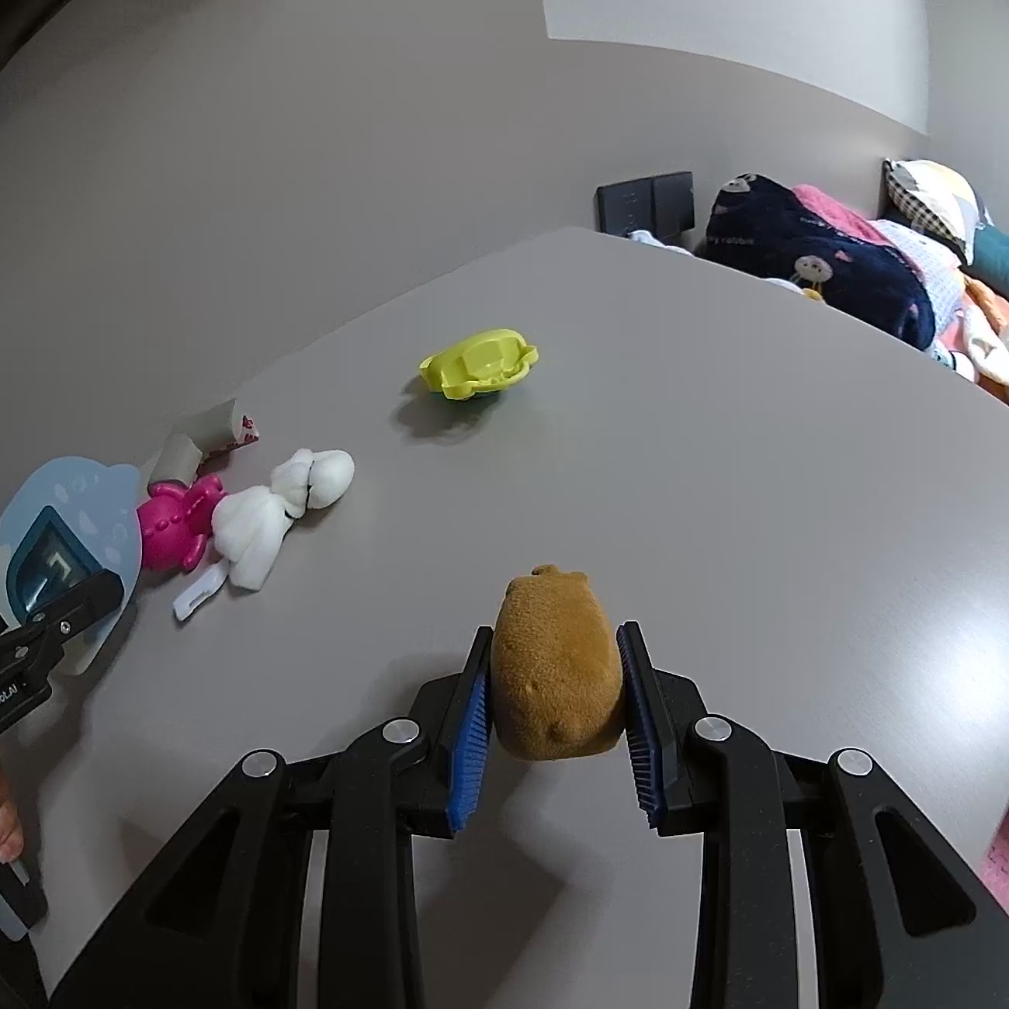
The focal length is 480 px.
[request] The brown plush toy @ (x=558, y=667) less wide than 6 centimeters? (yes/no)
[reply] Yes
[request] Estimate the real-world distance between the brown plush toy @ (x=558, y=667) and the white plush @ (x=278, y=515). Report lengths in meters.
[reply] 0.153 meters
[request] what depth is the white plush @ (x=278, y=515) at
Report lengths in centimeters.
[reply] 18.1 centimeters
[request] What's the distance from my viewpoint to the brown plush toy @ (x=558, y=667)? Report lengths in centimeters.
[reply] 9.2 centimeters
